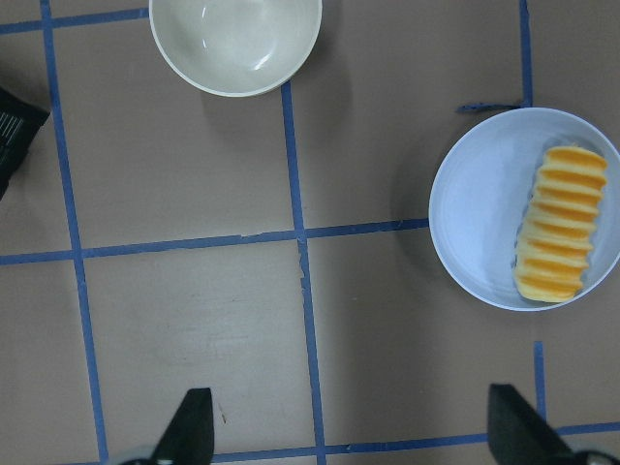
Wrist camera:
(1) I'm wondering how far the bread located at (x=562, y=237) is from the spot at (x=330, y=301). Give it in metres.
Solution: 0.238
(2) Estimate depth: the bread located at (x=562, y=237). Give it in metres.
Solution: 0.435
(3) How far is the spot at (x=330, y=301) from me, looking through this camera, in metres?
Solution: 0.481
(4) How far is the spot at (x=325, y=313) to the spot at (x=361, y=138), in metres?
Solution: 0.190
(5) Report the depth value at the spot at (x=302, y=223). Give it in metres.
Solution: 0.475
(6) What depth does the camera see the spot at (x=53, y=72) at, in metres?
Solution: 0.468
